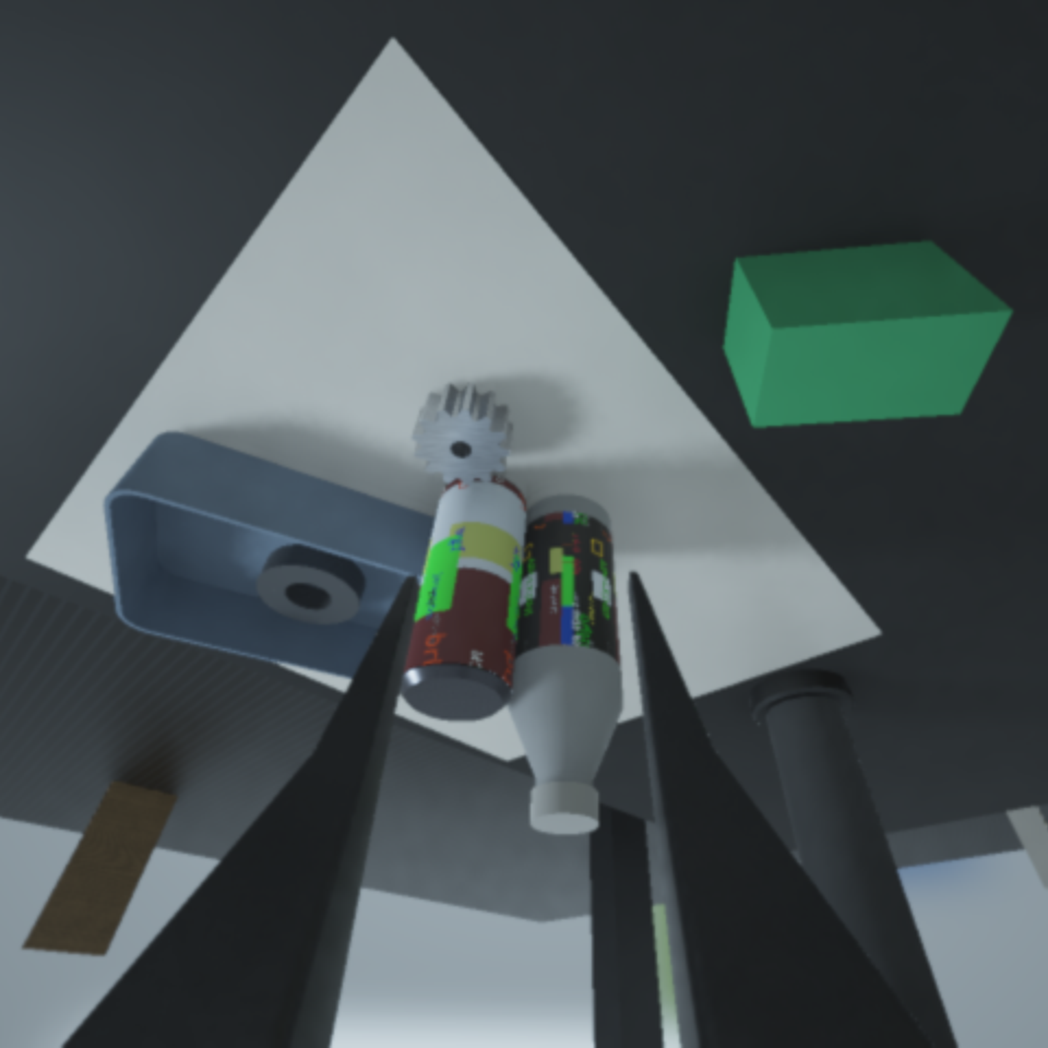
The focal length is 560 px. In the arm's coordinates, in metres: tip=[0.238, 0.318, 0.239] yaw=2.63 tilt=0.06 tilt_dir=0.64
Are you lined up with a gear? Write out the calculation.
Gear: pixel (468, 424)
Going straight down, the gripper lands at: (544, 290)
Gap right in the picture ≈ -0.039 m
Gap up in the picture ≈ -0.057 m
Picture right, in the arm's axes = (cos(yaw), sin(yaw)) = (cos(2.63), sin(2.63)) = (-0.872, 0.490)
Picture up, in the arm's axes = (-sin(yaw), cos(yaw)) = (-0.490, -0.872)
Move = gap right × picture right + gap up × picture up = -0.039 × (-0.872, 0.490) + (-0.057) × (-0.490, -0.872) = (0.062, 0.031) m
Goal = tip + move = (0.238, 0.318) + (0.062, 0.031) = (0.300, 0.349) m
Length of the move = √(0.062² + 0.031²) = 0.069 m
Lined up (within 0.02 m)? 0.069 ≥ 0.02, so no
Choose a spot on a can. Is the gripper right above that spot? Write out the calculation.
Can: pixel (468, 603)
Going straight down, the gripper lands at: (544, 290)
Gap right in the picture ≈ -0.037 m
Gap up in the picture ≈ -0.107 m
Picture right, in the arm's axes = (cos(yaw), sin(yaw)) = (cos(2.63), sin(2.63)) = (-0.872, 0.490)
Picture up, in the arm's axes = (-sin(yaw), cos(yaw)) = (-0.490, -0.872)
Move = gap right × picture right + gap up × picture up = -0.037 × (-0.872, 0.490) + (-0.107) × (-0.490, -0.872) = (0.085, 0.075) m
Goal = tip + move = (0.238, 0.318) + (0.085, 0.075) = (0.323, 0.393) m
Length of the move = √(0.085² + 0.075²) = 0.113 m
Lined up (within 0.02 m)? 0.113 ≥ 0.02, so no
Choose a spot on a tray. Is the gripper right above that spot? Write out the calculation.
Tray: pixel (223, 562)
Going straight down, the gripper lands at: (544, 290)
Gap right in the picture ≈ -0.234 m
Gap up in the picture ≈ -0.191 m
Picture right, in the arm's axes = (cos(yaw), sin(yaw)) = (cos(2.63), sin(2.63)) = (-0.872, 0.490)
Picture up, in the arm's axes = (-sin(yaw), cos(yaw)) = (-0.490, -0.872)
Move = gap right × picture right + gap up × picture up = -0.234 × (-0.872, 0.490) + (-0.191) × (-0.490, -0.872) = (0.298, 0.052) m
Goal = tip + move = (0.238, 0.318) + (0.298, 0.052) = (0.536, 0.370) m
Length of the move = √(0.298² + 0.052²) = 0.303 m
Lined up (within 0.02 m)? 0.303 ≥ 0.02, so no
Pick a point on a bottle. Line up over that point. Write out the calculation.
Bottle: pixel (566, 658)
Going straight down, the gripper lands at: (544, 290)
Gap right in the picture ≈ 0.010 m
Gap up in the picture ≈ -0.128 m
Picture right, in the arm's axes = (cos(yaw), sin(yaw)) = (cos(2.63), sin(2.63)) = (-0.872, 0.490)
Picture up, in the arm's axes = (-sin(yaw), cos(yaw)) = (-0.490, -0.872)
Move = gap right × picture right + gap up × picture up = 0.010 × (-0.872, 0.490) + (-0.128) × (-0.490, -0.872) = (0.054, 0.117) m
Goal = tip + move = (0.238, 0.318) + (0.054, 0.117) = (0.292, 0.435) m
Length of the move = √(0.054² + 0.117²) = 0.129 m
Lined up to begin with (within 0.02 m)? 0.129 ≥ 0.02, so no
